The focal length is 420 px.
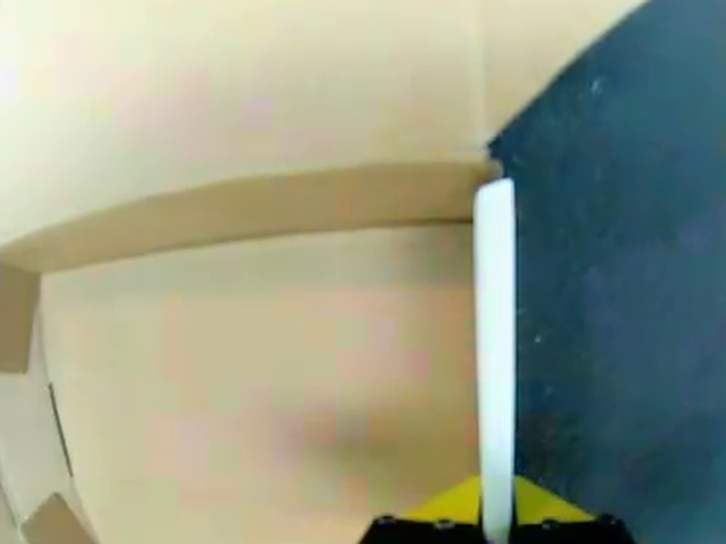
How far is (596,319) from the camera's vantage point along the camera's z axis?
92mm

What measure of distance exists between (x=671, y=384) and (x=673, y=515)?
0.045 m

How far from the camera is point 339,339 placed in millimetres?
110

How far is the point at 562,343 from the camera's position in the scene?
0.094 m

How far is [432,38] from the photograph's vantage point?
0.343 ft

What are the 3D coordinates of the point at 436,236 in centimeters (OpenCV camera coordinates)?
(1.8, -0.9, 10.3)

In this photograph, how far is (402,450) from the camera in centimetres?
10.5

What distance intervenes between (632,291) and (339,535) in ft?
0.371

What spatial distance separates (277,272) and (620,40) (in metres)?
0.118

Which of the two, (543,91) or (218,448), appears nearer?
(543,91)

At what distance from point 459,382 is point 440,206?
45mm

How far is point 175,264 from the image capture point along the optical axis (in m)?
0.126

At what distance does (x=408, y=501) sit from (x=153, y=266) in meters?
0.110

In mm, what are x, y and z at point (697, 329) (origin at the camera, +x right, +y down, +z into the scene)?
(88, 14, 83)

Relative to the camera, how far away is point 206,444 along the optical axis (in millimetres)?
126

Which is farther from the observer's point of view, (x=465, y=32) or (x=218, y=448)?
(x=218, y=448)

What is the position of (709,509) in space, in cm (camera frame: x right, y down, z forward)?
(10.2, 7.4, 7.8)

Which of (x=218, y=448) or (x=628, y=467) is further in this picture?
(x=218, y=448)

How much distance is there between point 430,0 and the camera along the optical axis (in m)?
0.105

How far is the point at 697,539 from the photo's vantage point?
0.257ft

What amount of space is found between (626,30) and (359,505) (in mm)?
163
